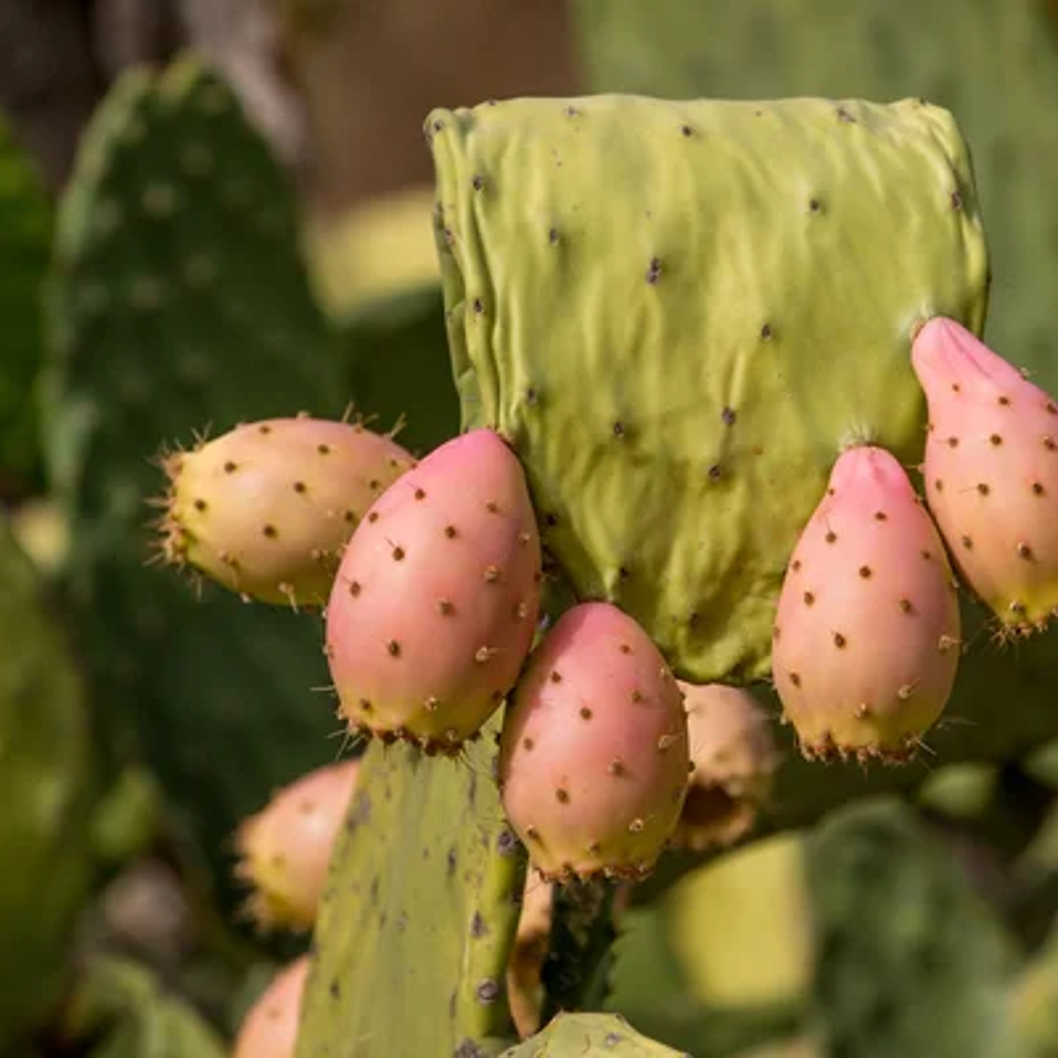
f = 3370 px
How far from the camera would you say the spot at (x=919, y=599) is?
Maybe 29.1 inches.
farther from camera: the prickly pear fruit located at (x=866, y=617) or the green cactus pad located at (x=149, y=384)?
The green cactus pad is the farther one.
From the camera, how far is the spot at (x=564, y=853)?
I'd estimate 28.9 inches.
